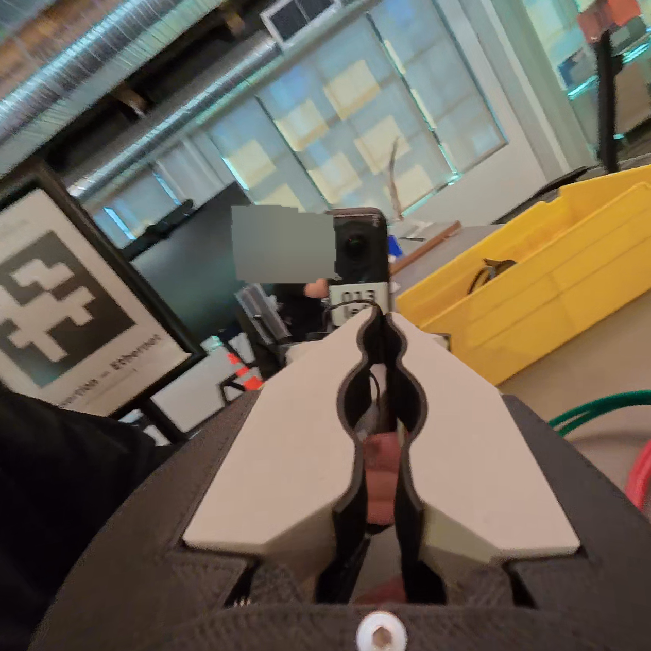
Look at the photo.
The estimated distance from the surface at (179, 402) to the surface at (160, 532) is 5.24 meters.
The surface at (179, 402) has a depth from the camera of 4.98 meters.
Taking depth into account, the surface at (314, 140) and the surface at (626, 106) are 3.40 meters apart.
Of the pair the surface at (160, 532) and the surface at (229, 148), the one farther out is the surface at (229, 148).
In this photo, of the surface at (626, 106) and the surface at (344, 530), the one closer to the camera is the surface at (344, 530).
The straight-line distance between the surface at (229, 148) and the surface at (344, 530) is 5.61 meters.
